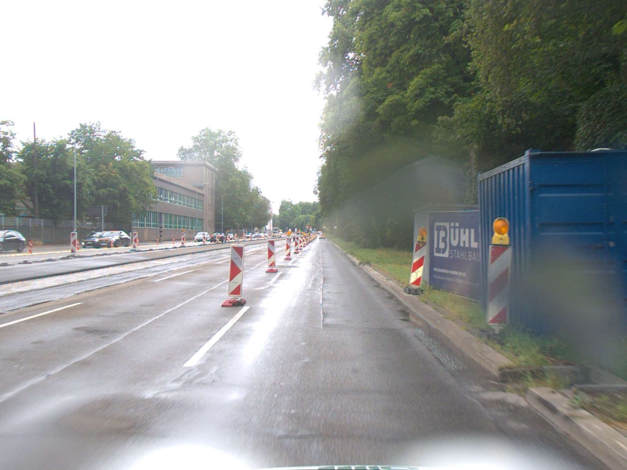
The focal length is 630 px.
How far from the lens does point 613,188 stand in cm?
813

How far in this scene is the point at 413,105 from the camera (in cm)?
2640

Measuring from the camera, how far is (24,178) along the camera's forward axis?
5752cm

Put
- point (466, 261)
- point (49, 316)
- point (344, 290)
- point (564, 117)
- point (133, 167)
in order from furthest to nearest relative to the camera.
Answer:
point (133, 167)
point (564, 117)
point (344, 290)
point (466, 261)
point (49, 316)

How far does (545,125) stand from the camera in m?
18.1

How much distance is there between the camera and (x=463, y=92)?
27.9 meters

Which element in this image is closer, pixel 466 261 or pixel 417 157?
pixel 466 261

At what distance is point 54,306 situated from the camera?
41.4 ft

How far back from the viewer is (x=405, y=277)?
60.3 feet

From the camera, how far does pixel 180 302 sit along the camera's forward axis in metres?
13.8

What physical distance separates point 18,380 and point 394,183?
1535 inches

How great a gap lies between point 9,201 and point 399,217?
119 feet

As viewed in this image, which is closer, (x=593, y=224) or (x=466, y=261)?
(x=593, y=224)

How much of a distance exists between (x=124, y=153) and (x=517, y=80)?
71.0m

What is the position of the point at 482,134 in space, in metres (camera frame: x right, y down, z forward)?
(5.12, -2.90, 19.02)

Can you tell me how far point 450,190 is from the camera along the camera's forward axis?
2345 centimetres

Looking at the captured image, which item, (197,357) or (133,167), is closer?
(197,357)

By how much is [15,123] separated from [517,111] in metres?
52.6

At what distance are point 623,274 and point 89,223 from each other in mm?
72152

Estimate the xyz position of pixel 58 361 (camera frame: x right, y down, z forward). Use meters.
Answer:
(-3.00, 1.43, 7.59)

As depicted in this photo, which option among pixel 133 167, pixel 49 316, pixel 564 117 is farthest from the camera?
pixel 133 167

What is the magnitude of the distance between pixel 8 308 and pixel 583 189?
10.8m

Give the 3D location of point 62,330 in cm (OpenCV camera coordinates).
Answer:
(-383, 139, 980)
